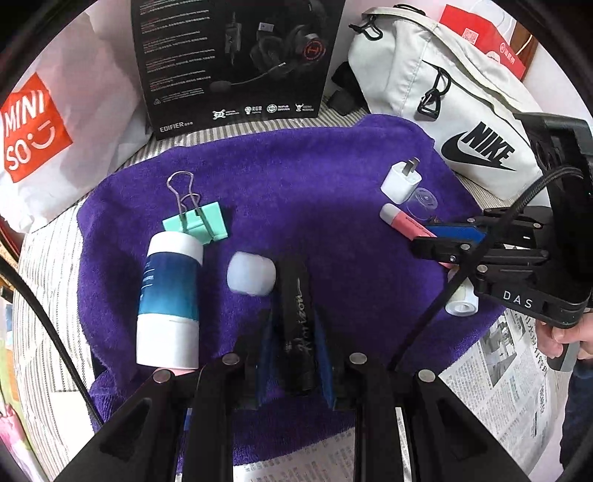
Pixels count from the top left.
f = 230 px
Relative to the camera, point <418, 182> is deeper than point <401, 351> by 2 inches.
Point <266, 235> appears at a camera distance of 6 inches.
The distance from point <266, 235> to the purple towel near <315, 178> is 3 inches.
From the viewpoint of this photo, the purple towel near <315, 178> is 8 inches away.
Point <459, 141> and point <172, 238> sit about 13 inches from each other.
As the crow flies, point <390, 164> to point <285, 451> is 10 inches.
